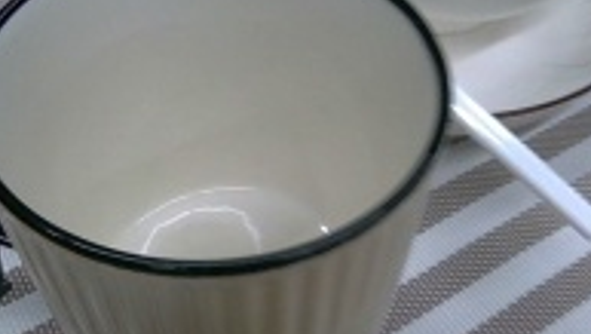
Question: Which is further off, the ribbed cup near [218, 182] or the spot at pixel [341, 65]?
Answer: As for the ribbed cup near [218, 182] and the spot at pixel [341, 65], the farther away is the ribbed cup near [218, 182].

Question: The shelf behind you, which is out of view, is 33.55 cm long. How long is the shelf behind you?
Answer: 33.55 cm

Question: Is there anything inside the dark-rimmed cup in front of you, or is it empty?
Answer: Empty

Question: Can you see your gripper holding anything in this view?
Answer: No, I can't clearly see my gripper holding anything in this view.

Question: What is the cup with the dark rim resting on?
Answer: It is on a cloth or mat with stripes.

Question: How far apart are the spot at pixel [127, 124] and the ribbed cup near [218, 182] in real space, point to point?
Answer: The distance from the spot at pixel [127, 124] to the ribbed cup near [218, 182] is 37 millimeters.

